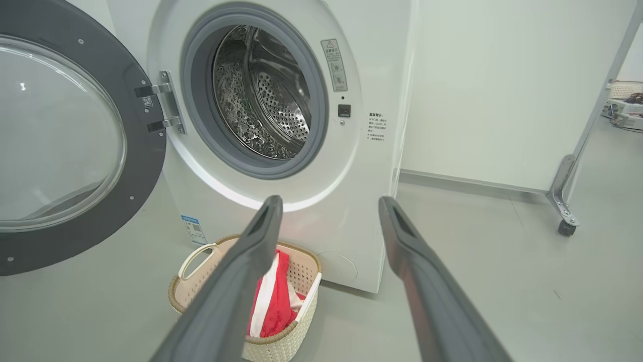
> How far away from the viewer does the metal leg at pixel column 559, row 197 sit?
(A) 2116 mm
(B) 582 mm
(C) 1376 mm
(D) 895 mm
D
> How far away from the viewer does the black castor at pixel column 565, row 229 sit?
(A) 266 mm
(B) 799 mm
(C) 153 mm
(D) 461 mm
B
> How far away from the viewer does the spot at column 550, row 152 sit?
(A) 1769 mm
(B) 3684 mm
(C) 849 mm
C
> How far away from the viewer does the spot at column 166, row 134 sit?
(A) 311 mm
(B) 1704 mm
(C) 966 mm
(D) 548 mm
D
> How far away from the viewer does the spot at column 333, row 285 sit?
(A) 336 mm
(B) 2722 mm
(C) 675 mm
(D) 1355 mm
C
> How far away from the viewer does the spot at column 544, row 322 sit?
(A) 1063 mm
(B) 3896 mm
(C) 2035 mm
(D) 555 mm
D
